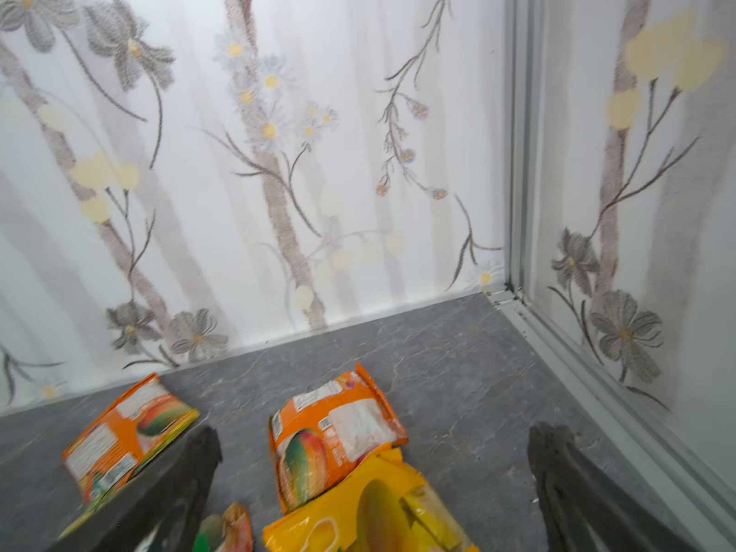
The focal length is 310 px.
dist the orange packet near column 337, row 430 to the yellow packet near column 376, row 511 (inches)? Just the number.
4.1
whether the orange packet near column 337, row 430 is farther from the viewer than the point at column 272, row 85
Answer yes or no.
no
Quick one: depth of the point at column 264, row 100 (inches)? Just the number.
17.4
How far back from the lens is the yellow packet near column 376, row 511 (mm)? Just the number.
248
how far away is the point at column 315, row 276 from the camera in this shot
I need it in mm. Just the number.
563
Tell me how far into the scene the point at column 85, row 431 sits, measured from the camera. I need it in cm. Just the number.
45.1
